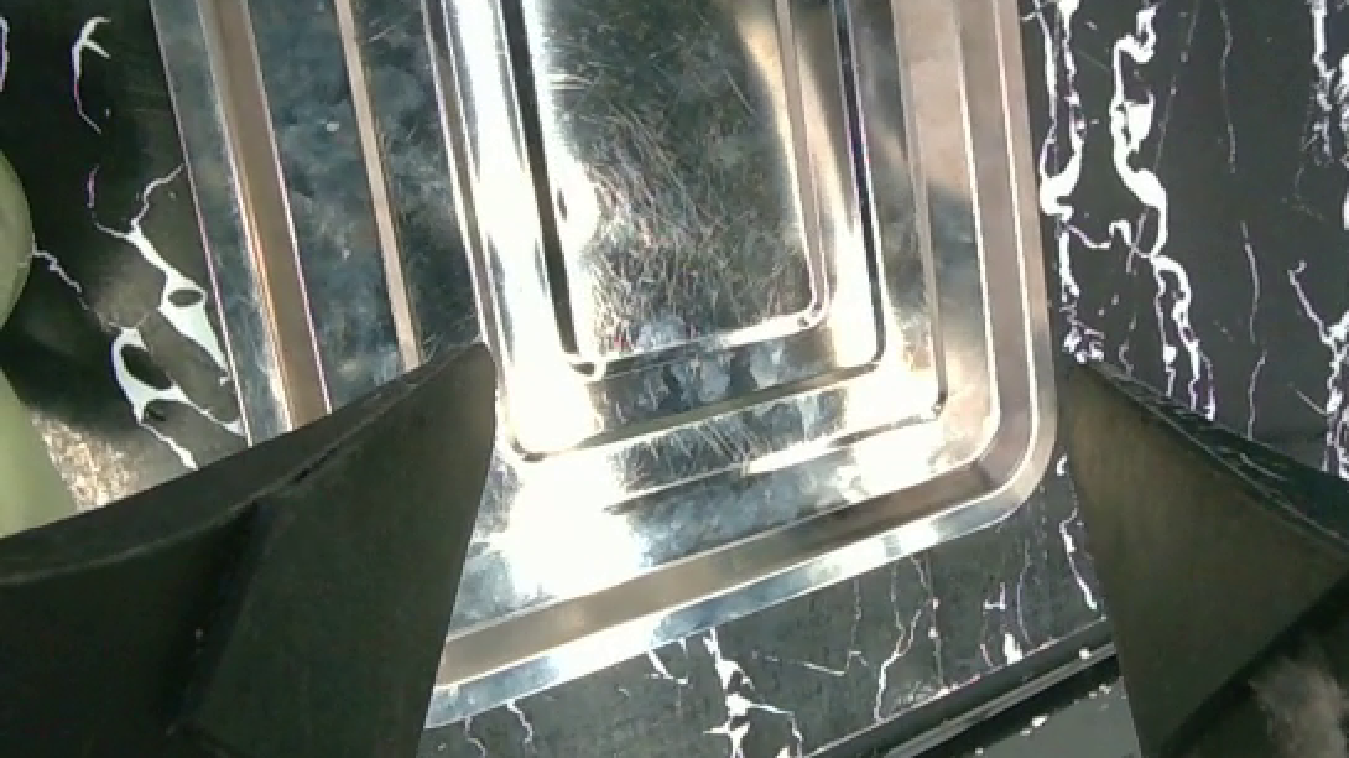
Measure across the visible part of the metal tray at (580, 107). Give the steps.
Physical span ≈ 25.5 cm
Opposite edges: (196, 199), (1014, 21)
Apparent span = √((1014 - 196)² + (199 - 21)²) = 837 px
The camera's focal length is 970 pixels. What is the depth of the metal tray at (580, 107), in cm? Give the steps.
Distance = focal length × physical span / apparent span = 970 × 25.5 / 837 = 29.6 cm
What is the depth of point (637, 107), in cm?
29.2
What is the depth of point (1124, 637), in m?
0.122
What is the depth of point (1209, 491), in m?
0.099
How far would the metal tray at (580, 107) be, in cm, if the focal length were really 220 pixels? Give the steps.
Distance = focal length × physical span / apparent span = 220 × 25.5 / 837 = 6.7 cm
